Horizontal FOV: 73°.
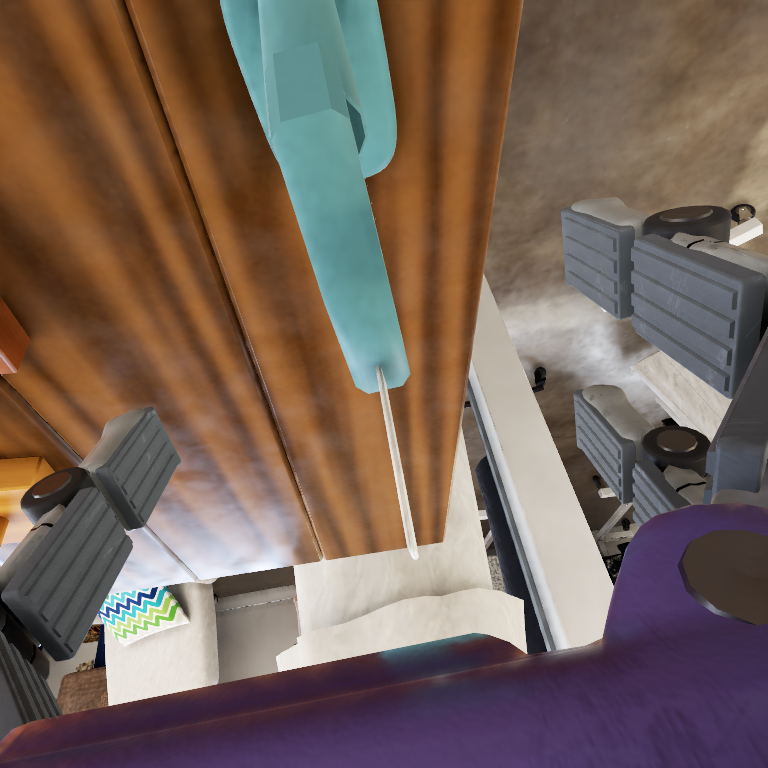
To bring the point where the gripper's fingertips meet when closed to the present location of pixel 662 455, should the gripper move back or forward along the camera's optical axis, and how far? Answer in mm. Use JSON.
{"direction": "back", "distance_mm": 26}

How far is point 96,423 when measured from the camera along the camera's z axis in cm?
45.5

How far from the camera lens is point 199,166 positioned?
293 mm

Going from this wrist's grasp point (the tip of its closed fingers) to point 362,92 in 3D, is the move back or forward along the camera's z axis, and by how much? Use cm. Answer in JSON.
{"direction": "forward", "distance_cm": 11.1}

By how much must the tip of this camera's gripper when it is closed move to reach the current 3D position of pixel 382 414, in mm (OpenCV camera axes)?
(4, 27, 361)

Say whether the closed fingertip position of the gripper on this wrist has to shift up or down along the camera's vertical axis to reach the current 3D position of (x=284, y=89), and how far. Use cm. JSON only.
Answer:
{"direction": "up", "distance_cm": 8.5}

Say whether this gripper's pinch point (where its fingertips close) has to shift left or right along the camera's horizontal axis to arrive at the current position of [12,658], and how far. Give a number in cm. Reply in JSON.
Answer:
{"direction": "left", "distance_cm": 5.4}

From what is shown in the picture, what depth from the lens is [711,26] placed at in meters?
1.292

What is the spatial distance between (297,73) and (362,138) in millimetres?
29

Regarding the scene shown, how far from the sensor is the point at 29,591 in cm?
9.4

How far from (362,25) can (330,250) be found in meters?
0.148

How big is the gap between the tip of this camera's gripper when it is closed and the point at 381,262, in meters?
0.044

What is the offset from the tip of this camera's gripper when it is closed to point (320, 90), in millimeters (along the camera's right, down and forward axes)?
(-12, -83, -6)

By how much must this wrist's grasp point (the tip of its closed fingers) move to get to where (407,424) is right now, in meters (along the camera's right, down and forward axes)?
(0.030, 0.039, 0.381)

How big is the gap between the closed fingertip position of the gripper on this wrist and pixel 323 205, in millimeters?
56

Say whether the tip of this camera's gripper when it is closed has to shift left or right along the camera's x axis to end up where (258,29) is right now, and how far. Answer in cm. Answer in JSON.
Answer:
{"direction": "left", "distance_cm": 5.1}

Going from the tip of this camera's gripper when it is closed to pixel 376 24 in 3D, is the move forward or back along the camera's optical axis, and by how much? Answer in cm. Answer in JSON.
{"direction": "forward", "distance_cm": 9.0}

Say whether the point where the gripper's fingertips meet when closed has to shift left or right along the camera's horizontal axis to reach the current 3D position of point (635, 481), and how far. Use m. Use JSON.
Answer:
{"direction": "right", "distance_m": 0.067}

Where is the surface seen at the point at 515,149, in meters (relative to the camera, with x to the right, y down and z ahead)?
(0.377, -0.672, 1.471)

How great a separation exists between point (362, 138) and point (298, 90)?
0.031m
